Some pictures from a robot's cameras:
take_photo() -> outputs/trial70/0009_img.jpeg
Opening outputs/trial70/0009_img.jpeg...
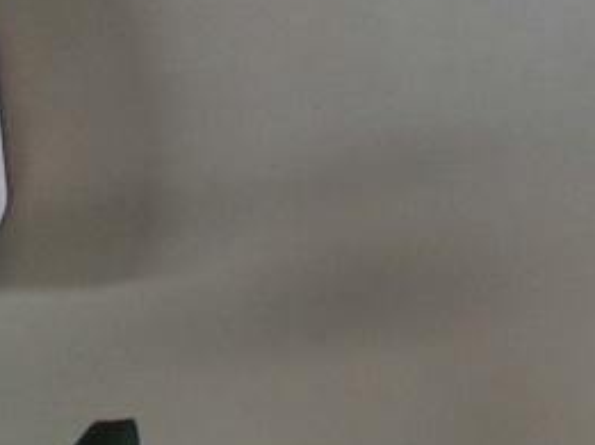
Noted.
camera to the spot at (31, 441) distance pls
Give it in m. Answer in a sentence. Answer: The z-distance from the camera to the spot at (31, 441) is 0.765 meters.
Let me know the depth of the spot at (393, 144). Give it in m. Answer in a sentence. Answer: Measured from the camera, the spot at (393, 144) is 0.639 meters away.
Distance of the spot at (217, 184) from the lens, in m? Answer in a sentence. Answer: The range from the camera to the spot at (217, 184) is 0.676 meters.
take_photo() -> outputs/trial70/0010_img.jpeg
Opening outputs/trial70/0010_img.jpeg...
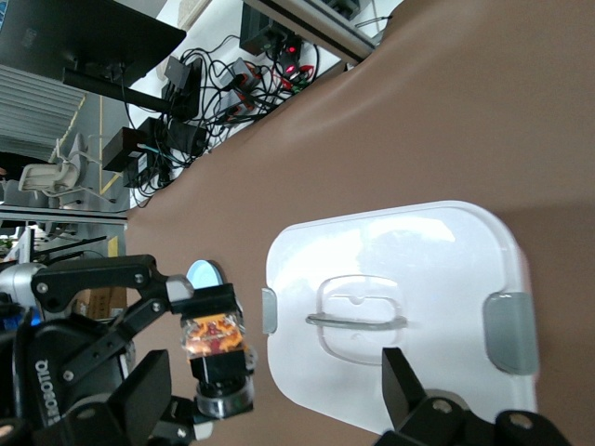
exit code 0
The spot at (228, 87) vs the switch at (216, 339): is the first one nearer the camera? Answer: No.
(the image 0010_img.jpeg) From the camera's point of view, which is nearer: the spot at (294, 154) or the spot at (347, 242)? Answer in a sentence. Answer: Looking at the spot at (294, 154) and the spot at (347, 242), the camera sits closer to the spot at (347, 242).
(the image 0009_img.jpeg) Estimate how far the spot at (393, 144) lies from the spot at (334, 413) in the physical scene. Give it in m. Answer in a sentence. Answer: distance from the spot at (334, 413) to the spot at (393, 144) is roughly 0.216 meters
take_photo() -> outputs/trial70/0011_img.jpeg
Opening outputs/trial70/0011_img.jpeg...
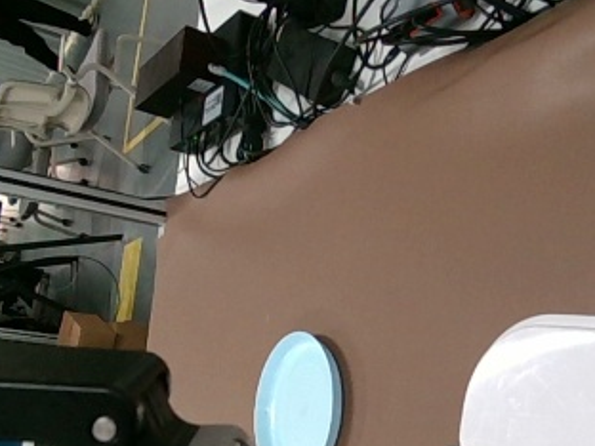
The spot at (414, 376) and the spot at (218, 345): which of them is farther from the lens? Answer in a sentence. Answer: Of the spot at (414, 376) and the spot at (218, 345), the one sitting further away is the spot at (218, 345).
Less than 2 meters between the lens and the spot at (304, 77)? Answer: Yes.
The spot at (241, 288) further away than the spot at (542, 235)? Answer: Yes.
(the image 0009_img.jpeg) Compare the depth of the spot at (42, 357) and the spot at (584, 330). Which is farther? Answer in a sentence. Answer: Measured from the camera, the farther of the spot at (42, 357) and the spot at (584, 330) is the spot at (42, 357).
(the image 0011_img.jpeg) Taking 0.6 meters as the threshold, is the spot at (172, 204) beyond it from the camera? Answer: Yes.
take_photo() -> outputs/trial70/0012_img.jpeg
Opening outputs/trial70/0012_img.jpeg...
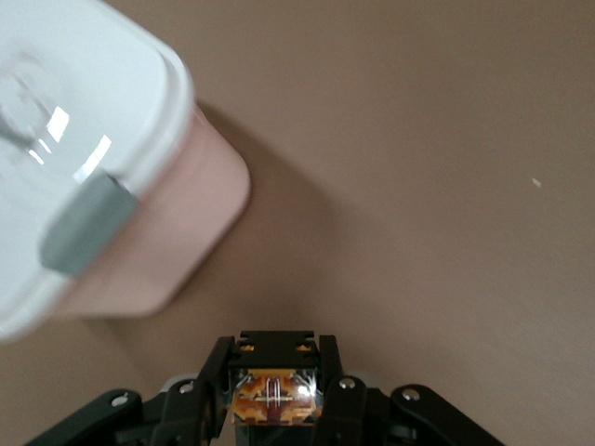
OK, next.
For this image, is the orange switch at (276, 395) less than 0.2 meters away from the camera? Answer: Yes.
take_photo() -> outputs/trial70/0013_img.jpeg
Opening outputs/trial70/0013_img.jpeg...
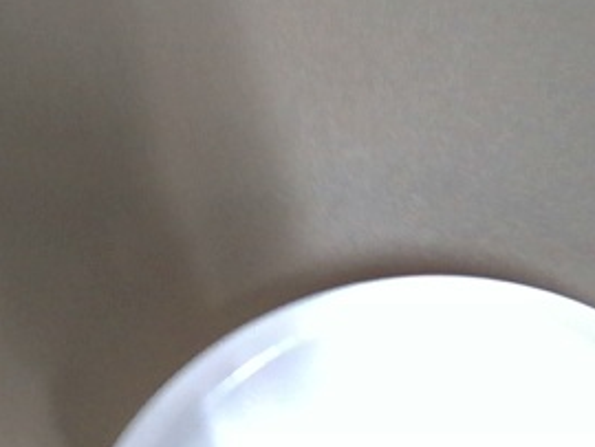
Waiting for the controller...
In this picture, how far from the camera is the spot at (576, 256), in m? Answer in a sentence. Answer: The spot at (576, 256) has a depth from the camera of 0.225 meters.
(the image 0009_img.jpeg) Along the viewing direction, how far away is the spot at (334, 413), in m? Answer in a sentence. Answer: The scene depth at the spot at (334, 413) is 0.705 meters.
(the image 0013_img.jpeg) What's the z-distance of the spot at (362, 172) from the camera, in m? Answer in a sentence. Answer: The distance between the camera and the spot at (362, 172) comes out to 0.220 meters.
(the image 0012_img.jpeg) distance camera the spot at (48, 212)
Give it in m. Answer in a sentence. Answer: In camera coordinates, the spot at (48, 212) has a depth of 0.231 meters.
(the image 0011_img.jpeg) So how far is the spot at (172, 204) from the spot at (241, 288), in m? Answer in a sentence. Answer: The spot at (172, 204) and the spot at (241, 288) sit about 0.399 meters from each other.
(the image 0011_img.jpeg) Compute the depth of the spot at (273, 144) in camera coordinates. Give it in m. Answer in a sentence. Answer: The distance from the camera to the spot at (273, 144) is 1.110 meters.
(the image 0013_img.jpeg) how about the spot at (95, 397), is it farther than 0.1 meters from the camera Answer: Yes.
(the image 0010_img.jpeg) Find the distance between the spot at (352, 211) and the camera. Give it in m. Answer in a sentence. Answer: Measured from the camera, the spot at (352, 211) is 0.615 meters away.
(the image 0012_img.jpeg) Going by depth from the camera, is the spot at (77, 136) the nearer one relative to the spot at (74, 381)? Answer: Yes.
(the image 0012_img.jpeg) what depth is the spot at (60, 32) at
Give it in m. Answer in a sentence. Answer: By my estimate, the spot at (60, 32) is 0.298 meters from the camera.
